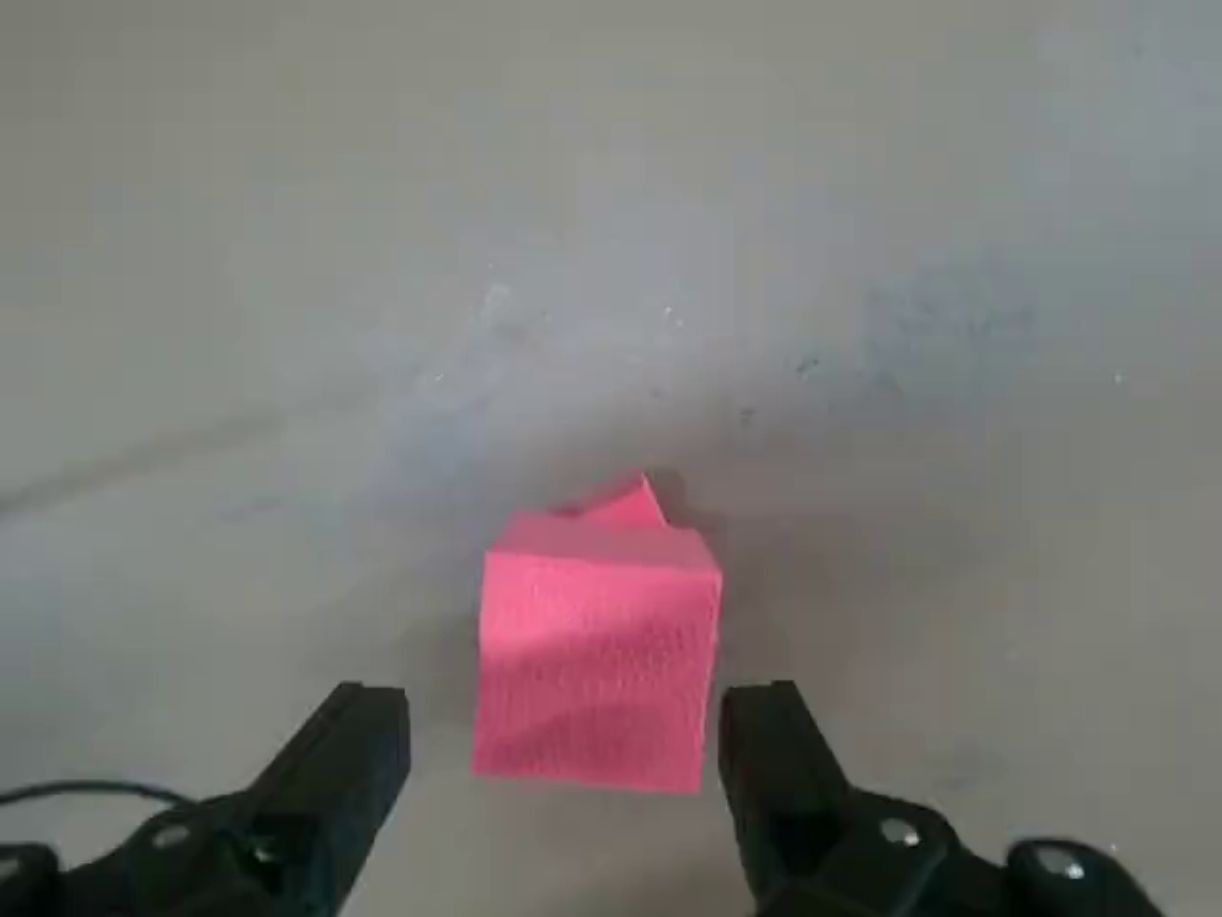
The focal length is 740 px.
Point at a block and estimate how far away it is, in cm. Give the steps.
Pixel: (600, 610)
Edges: (479, 625), (715, 647)
Apparent span = sqrt((715 - 479)^2 + (647 - 625)^2) = 237 px
Physical span ≈ 5.8 cm
Distance from the camera = focal length * physical span / apparent span = 740 * 5.8 / 237 = 18.1 cm
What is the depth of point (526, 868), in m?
0.315
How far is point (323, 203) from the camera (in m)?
0.289
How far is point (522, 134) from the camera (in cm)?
28.8
